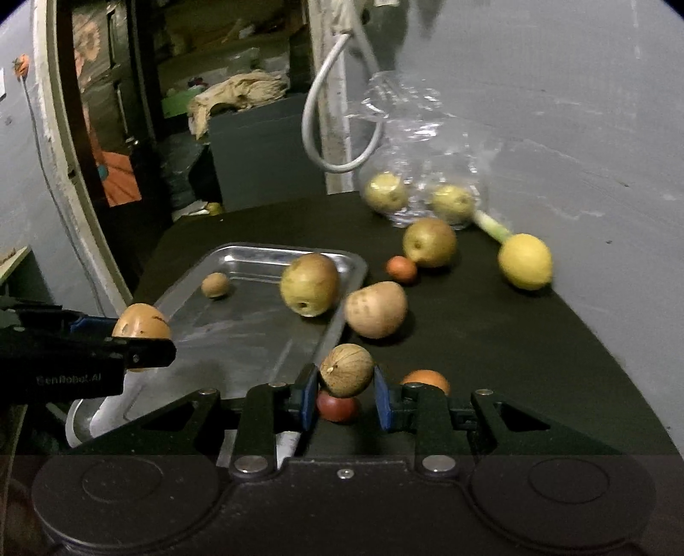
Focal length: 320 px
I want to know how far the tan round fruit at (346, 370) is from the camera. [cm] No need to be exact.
14 centimeters

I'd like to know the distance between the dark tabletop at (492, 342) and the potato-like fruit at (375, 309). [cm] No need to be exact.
11 centimeters

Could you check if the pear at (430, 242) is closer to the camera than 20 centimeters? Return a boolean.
false

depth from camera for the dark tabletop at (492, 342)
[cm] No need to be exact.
25 centimeters

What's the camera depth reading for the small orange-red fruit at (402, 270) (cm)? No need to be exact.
31 centimeters

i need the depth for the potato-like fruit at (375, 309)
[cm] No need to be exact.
24 centimeters

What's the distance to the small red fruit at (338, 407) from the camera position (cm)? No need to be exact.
20 centimeters

